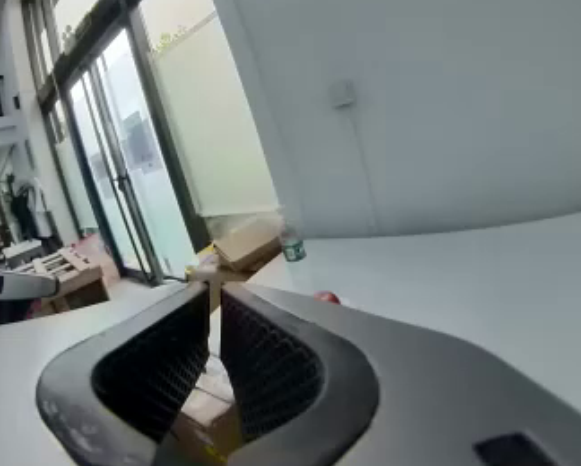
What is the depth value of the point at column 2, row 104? 2.410 m
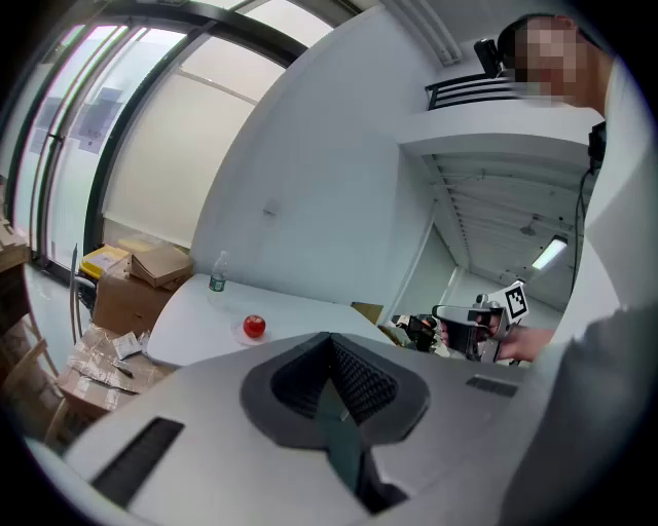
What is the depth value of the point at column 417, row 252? 1.967 m
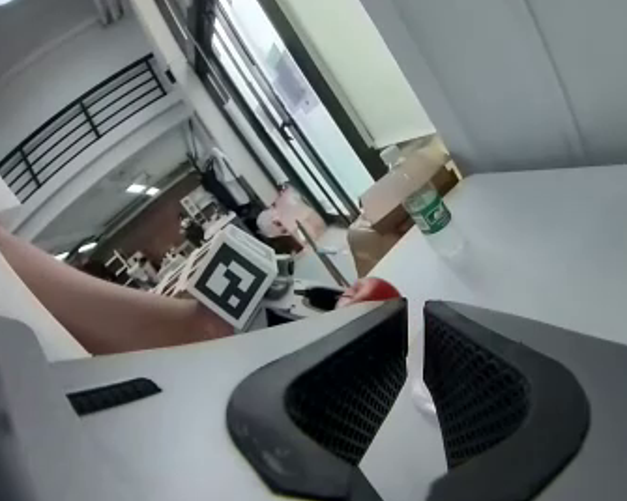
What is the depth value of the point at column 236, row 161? 3.684 m
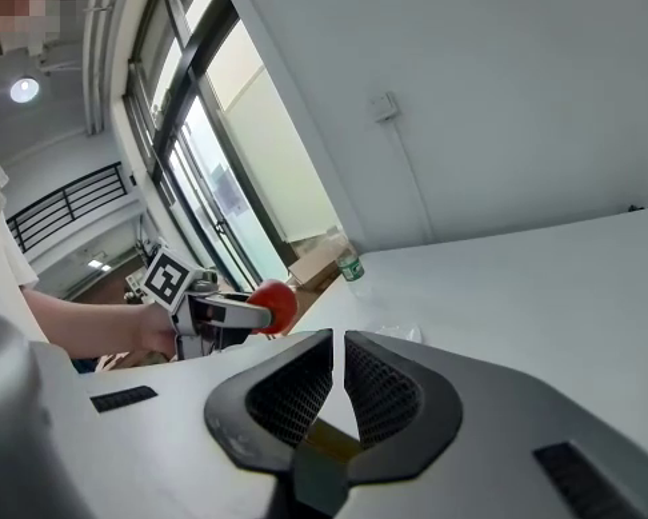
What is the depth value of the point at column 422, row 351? 0.076 m
